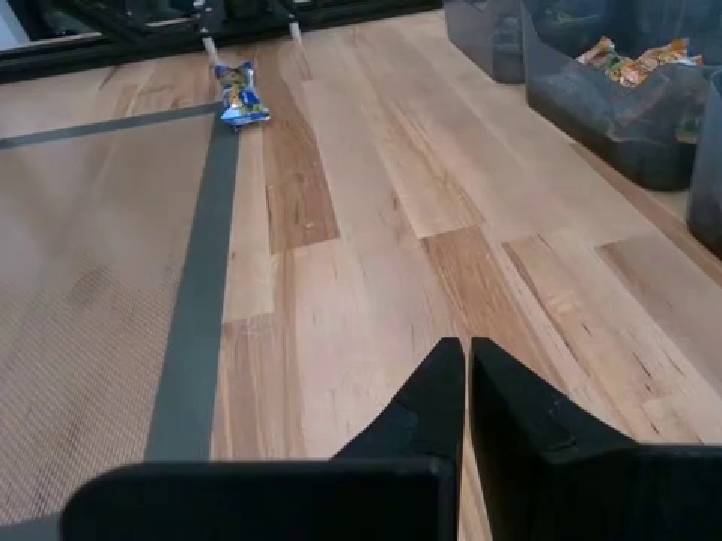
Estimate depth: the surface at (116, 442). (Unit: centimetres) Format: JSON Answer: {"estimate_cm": 22.3}
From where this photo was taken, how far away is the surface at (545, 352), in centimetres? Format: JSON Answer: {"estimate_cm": 21.7}
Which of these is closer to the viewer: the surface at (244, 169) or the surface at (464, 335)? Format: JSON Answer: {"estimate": "surface at (464, 335)"}
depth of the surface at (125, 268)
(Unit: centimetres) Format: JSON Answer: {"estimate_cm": 31.8}
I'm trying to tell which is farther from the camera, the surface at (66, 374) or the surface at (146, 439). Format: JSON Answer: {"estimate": "surface at (66, 374)"}
